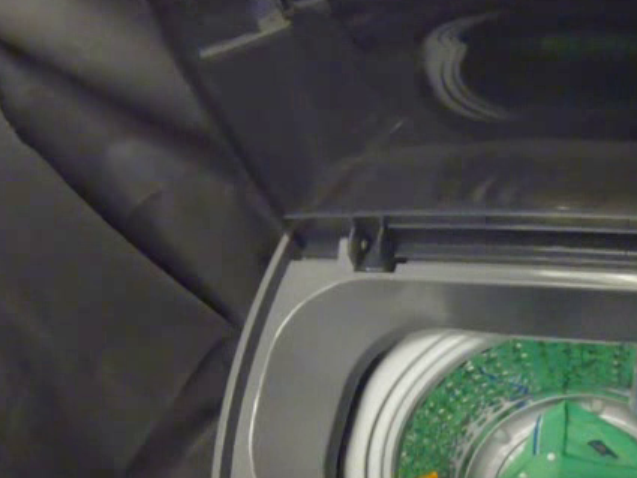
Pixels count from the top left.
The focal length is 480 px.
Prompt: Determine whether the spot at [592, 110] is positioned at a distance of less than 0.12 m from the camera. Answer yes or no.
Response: no

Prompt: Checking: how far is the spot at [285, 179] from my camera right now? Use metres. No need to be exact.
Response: about 0.29 m

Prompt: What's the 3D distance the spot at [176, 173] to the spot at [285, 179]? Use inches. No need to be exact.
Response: about 24 in

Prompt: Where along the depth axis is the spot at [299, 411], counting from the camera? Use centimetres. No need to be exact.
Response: about 27 cm

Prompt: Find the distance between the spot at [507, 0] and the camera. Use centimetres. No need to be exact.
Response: about 15 cm

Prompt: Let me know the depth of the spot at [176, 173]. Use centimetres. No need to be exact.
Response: about 84 cm

